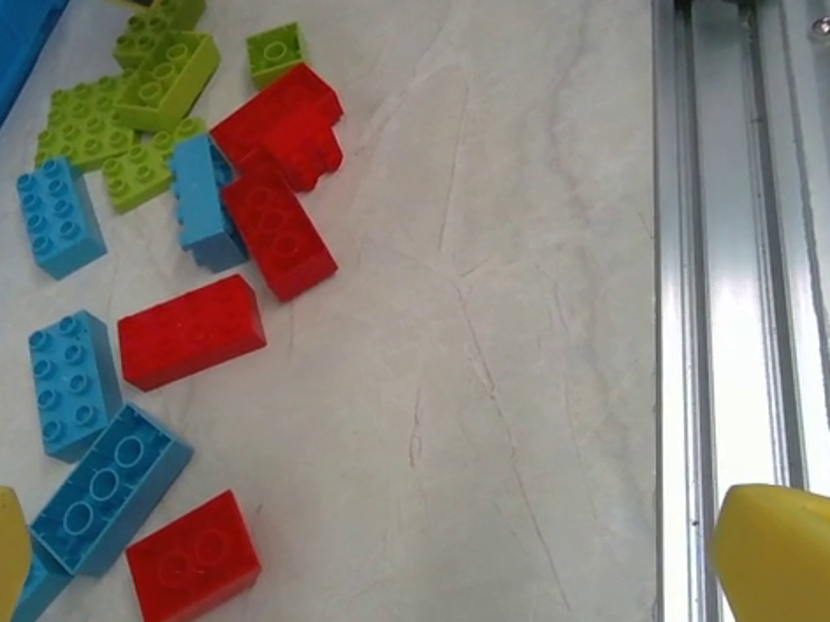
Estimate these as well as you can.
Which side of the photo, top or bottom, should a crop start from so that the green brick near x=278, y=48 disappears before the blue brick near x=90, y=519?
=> Top.
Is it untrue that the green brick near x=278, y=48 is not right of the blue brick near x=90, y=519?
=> Yes.
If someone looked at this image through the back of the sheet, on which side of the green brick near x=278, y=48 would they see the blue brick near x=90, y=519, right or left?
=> Right.
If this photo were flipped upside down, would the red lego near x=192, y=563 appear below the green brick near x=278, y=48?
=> No.
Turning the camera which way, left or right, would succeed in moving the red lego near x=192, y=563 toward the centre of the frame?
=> Left.
